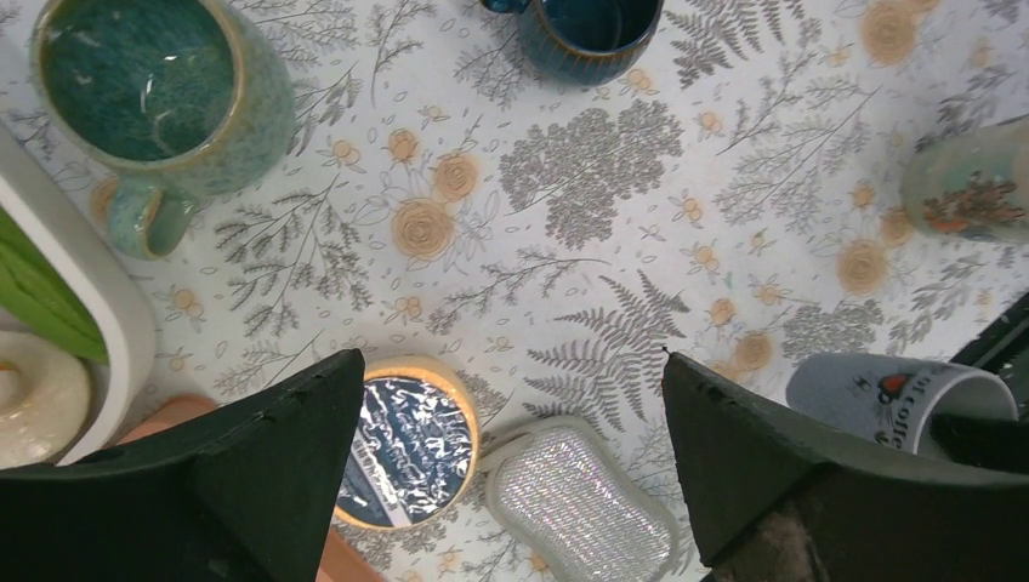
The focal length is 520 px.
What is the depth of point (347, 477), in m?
0.314
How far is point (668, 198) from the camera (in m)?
0.366
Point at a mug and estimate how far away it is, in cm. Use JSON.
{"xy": [161, 79], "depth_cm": 30.6}
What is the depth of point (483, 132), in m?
0.346
